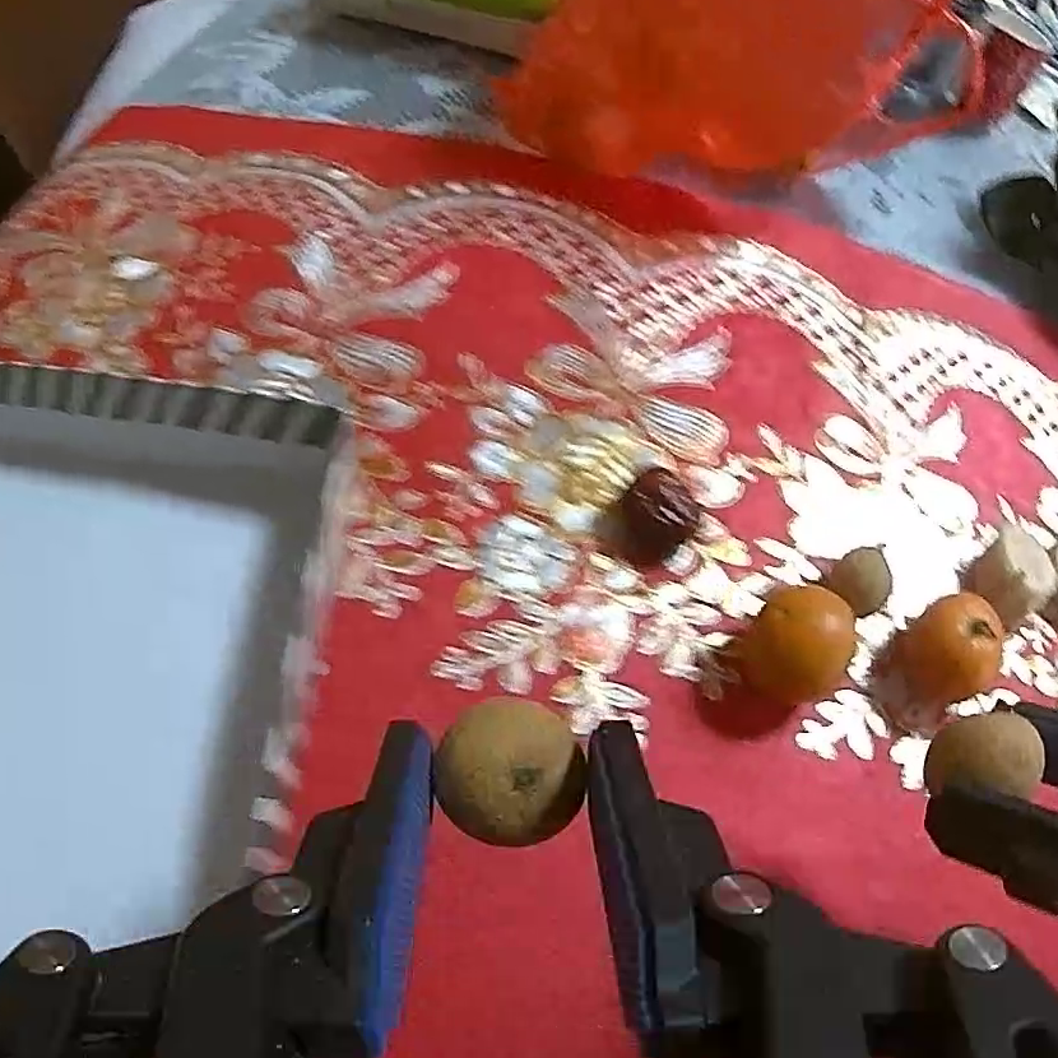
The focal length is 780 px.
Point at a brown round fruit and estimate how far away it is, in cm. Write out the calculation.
Pixel: (505, 773)
Edges: (508, 697), (508, 845)
Apparent size = 845 − 697 = 148 px
True size ≈ 2.3 cm
Distance from the camera = focal length × true size / apparent size = 780 × 2.3 / 148 = 12.1 cm
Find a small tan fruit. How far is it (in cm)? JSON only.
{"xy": [994, 750], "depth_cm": 13.7}
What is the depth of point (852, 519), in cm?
25.4
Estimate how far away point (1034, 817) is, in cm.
12.0
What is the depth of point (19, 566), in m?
0.209
